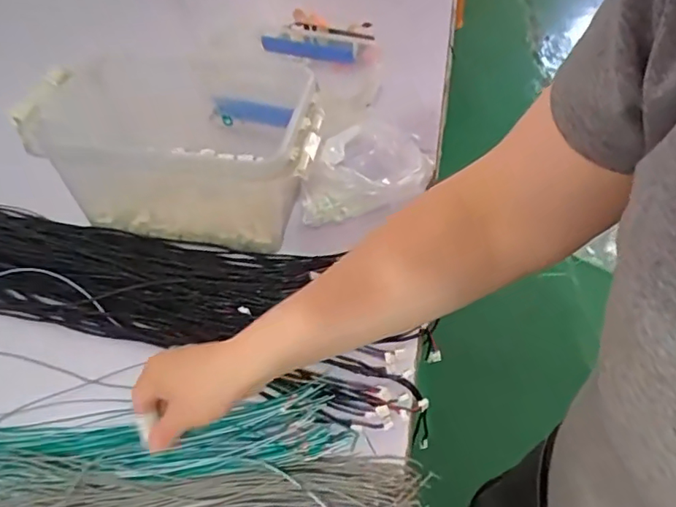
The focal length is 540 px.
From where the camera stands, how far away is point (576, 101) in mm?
253

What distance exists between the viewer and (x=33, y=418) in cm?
47.1

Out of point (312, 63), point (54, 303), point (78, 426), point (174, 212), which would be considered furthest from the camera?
point (312, 63)

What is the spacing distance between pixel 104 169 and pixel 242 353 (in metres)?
0.265

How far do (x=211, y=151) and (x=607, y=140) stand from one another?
0.534 meters

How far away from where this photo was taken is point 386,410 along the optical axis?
46.8 cm

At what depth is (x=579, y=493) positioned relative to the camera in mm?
333

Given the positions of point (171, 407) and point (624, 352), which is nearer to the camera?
point (624, 352)

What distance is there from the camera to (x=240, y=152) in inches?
27.53

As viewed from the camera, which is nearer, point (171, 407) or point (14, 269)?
point (171, 407)

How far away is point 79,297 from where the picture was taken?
53.1 cm

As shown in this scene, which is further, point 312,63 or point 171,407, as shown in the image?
point 312,63

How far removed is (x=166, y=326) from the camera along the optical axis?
52.4 centimetres

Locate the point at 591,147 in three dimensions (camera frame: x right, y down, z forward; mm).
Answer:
(121, -50, 256)

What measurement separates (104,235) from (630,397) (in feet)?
1.744

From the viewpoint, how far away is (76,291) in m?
0.532

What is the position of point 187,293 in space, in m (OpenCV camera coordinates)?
(-0.149, 0.040, 0.535)

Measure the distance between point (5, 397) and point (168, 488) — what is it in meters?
0.182

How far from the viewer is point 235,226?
61.4 cm

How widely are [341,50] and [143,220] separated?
1.286 feet

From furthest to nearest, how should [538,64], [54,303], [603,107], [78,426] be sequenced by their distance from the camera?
1. [538,64]
2. [54,303]
3. [78,426]
4. [603,107]

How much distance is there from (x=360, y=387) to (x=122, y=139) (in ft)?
1.342

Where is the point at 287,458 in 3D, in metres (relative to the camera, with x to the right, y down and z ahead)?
(-0.041, 0.168, 0.441)
